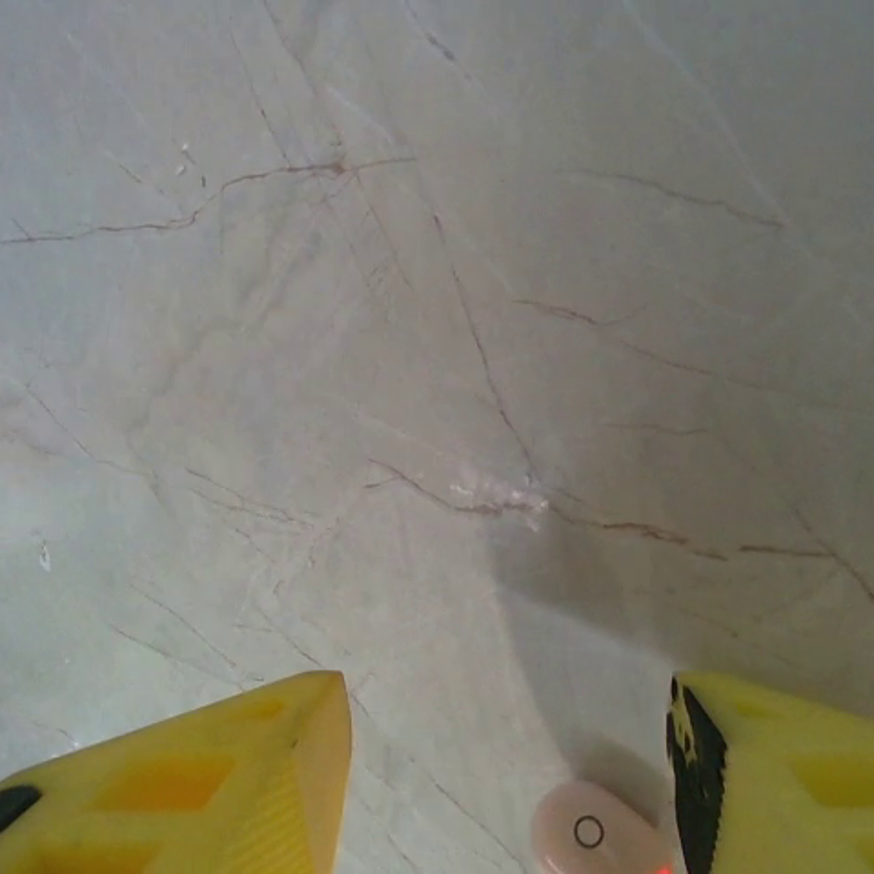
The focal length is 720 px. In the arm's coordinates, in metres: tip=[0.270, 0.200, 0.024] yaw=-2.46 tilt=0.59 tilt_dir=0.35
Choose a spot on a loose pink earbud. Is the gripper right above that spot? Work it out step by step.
Loose pink earbud: pixel (590, 833)
Where the gripper would land: (561, 653)
Gap right in the picture ≈ 0.006 m
Gap up in the picture ≈ -0.027 m
Picture right, in the arm's axes = (cos(yaw), sin(yaw)) = (cos(-2.46), sin(-2.46)) = (-0.777, -0.630)
Picture up, in the arm's axes = (-sin(yaw), cos(yaw)) = (0.630, -0.777)
Move = gap right × picture right + gap up × picture up = 0.006 × (-0.777, -0.630) + (-0.027) × (0.630, -0.777) = (-0.022, 0.017) m
New position = tip + move = (0.270, 0.200) + (-0.022, 0.017) = (0.248, 0.217) m
Length of the move = √((-0.022)² + 0.017²) = 0.028 m
Lined up (within 0.02 m)? 0.028 ≥ 0.02, so no
